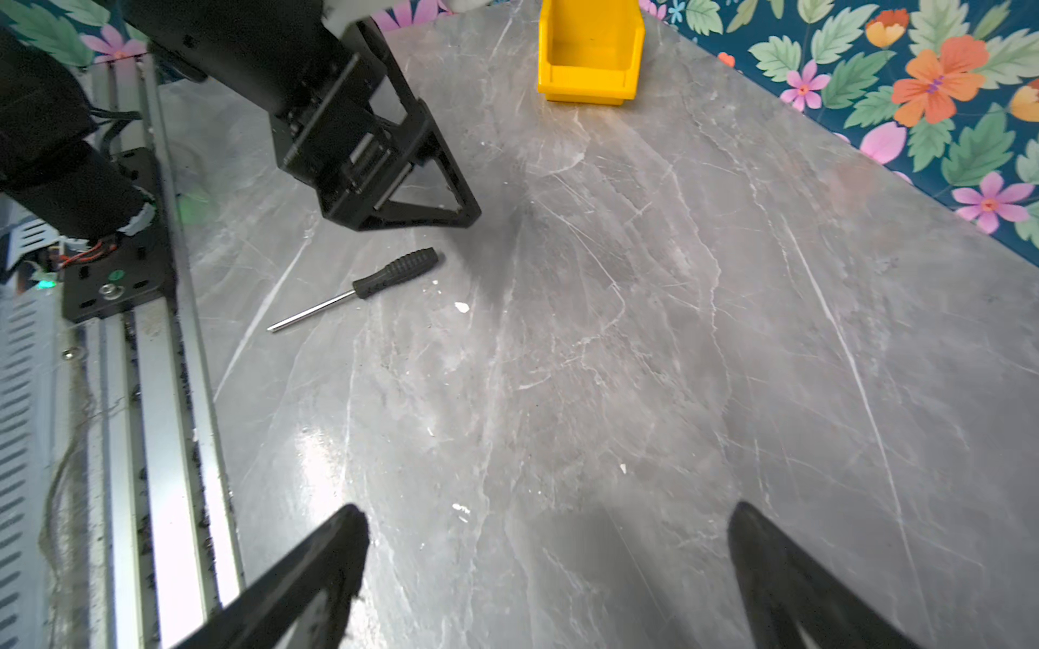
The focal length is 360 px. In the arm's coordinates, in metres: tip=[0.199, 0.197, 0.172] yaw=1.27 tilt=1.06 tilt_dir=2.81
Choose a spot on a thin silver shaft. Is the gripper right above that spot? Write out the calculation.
Thin silver shaft: pixel (330, 303)
Spot straight below the gripper: (524, 553)
Offset right in the image ~ -0.172 m
Offset up in the image ~ 0.175 m
Image right, in the arm's axes = (cos(yaw), sin(yaw)) = (cos(1.27), sin(1.27)) = (0.296, 0.955)
Image up, in the arm's axes = (-sin(yaw), cos(yaw)) = (-0.955, 0.296)
Move = offset right * image right + offset up * image up = -0.172 * (0.296, 0.955) + 0.175 * (-0.955, 0.296) = (-0.218, -0.112) m
Target = tip + move = (0.199, 0.197) + (-0.218, -0.112) = (-0.019, 0.085) m
Distance to move = sqrt((-0.218)**2 + (-0.112)**2) = 0.245 m
Lined up (within 0.02 m)? 0.245 >= 0.02, so no
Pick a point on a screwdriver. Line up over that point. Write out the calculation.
Screwdriver: pixel (416, 262)
Spot straight below the gripper: (524, 553)
Offset right in the image ~ -0.098 m
Offset up in the image ~ 0.206 m
Image right, in the arm's axes = (cos(yaw), sin(yaw)) = (cos(1.27), sin(1.27)) = (0.296, 0.955)
Image up, in the arm's axes = (-sin(yaw), cos(yaw)) = (-0.955, 0.296)
Move = offset right * image right + offset up * image up = -0.098 * (0.296, 0.955) + 0.206 * (-0.955, 0.296) = (-0.226, -0.033) m
Target = tip + move = (0.199, 0.197) + (-0.226, -0.033) = (-0.027, 0.164) m
Distance to move = sqrt((-0.226)**2 + (-0.033)**2) = 0.228 m
Lined up already (within 0.02 m)? 0.228 >= 0.02, so no
